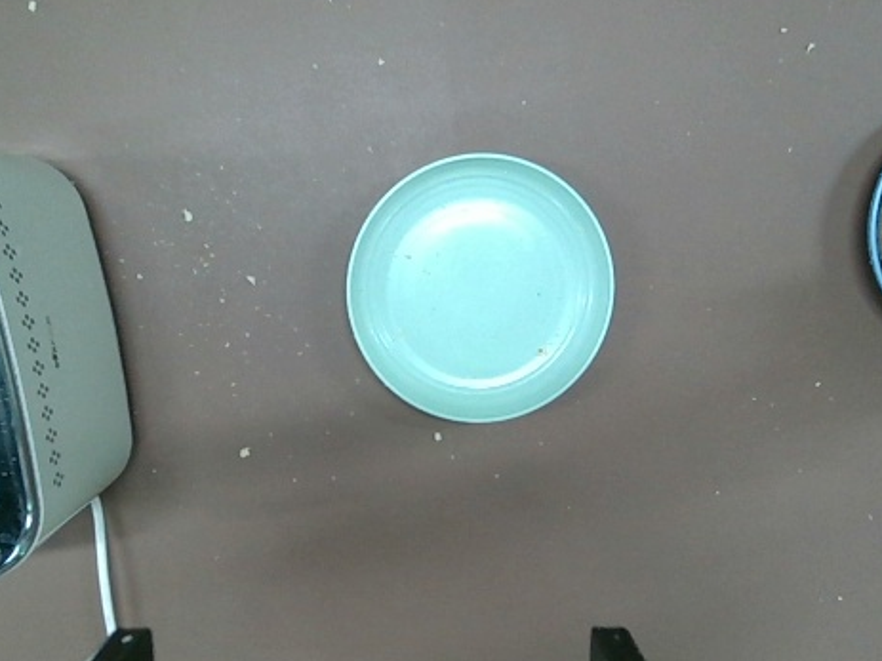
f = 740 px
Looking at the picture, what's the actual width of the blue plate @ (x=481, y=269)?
Probably around 7.9 in.
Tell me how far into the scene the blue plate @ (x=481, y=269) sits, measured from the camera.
The depth is 22.2 in.
